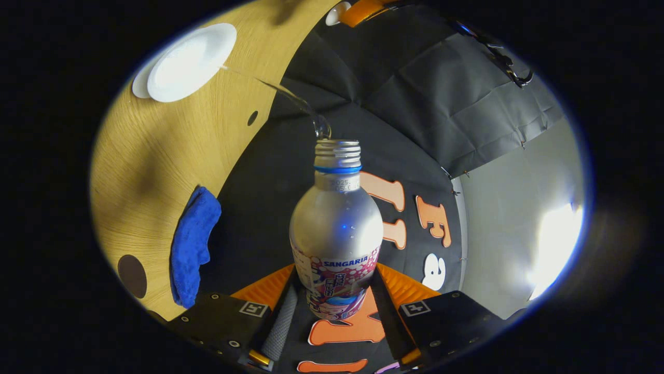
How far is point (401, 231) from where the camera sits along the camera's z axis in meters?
0.630

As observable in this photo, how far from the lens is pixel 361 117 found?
73.6 cm

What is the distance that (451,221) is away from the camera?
921mm

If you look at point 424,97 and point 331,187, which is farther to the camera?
point 424,97

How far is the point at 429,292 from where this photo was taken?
7.3 centimetres

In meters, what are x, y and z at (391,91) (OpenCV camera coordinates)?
(0.275, -0.538, 0.622)

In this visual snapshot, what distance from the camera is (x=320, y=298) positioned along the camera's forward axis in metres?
0.104

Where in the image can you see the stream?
[270, 85]

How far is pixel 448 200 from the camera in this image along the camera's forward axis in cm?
100.4

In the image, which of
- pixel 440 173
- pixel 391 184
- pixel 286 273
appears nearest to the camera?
pixel 286 273

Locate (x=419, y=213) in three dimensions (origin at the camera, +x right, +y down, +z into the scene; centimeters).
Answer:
(42.9, 12.3, 74.3)

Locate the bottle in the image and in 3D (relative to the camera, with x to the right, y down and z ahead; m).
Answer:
(336,223), at (0.002, 0.018, 0.083)

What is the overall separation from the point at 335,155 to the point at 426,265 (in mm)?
829

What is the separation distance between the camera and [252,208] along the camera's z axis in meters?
0.362

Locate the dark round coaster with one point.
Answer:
[132, 275]

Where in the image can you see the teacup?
(189, 61)

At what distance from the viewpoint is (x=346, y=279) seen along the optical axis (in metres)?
0.090

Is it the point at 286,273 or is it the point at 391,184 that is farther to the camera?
the point at 391,184

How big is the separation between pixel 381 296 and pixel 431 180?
1.054 meters

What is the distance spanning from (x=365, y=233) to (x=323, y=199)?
1.22 inches

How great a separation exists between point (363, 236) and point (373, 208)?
0.79 inches

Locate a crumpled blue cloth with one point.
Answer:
(194, 246)
